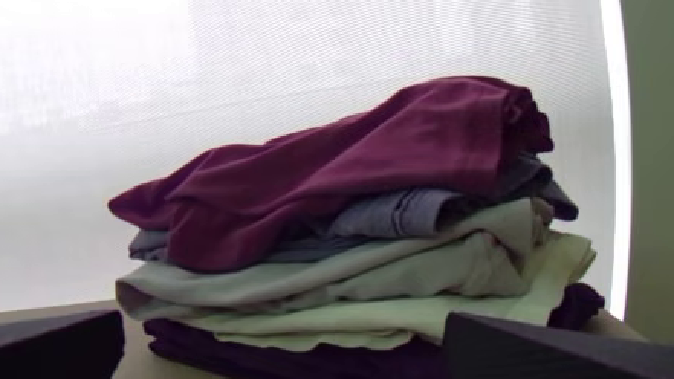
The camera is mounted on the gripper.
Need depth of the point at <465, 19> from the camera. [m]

The depth is 0.628 m.

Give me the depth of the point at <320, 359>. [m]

Somewhere near 0.306 m.

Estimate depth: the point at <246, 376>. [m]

0.352 m, roughly.

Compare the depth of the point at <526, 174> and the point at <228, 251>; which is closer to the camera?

The nearer one is the point at <526, 174>.

